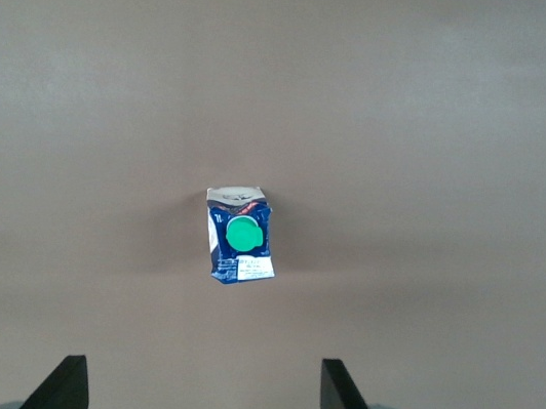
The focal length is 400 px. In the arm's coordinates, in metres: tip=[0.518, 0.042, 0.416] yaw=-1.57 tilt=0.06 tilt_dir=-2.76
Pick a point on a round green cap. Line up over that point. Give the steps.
Round green cap: at (244, 237)
Where the gripper would land: (216, 246)
Error right in the image ≈ 0.027 m
Error up in the image ≈ 0.010 m
Image right, in the arm's axes = (cos(yaw), sin(yaw)) = (cos(-1.57), sin(-1.57)) = (0.001, -1.000)
Image up, in the arm's axes = (-sin(yaw), cos(yaw)) = (1.000, 0.001)
Move = error right × image right + error up × image up = 0.027 × (0.001, -1.000) + 0.010 × (1.000, 0.001) = (0.010, -0.027) m
Target = tip + move = (0.518, 0.042) + (0.010, -0.027) = (0.528, 0.015) m
Distance to move = √(0.010² + (-0.027)²) = 0.029 m
Lined up before moving (within 0.02 m)? 0.029 ≥ 0.02, so no
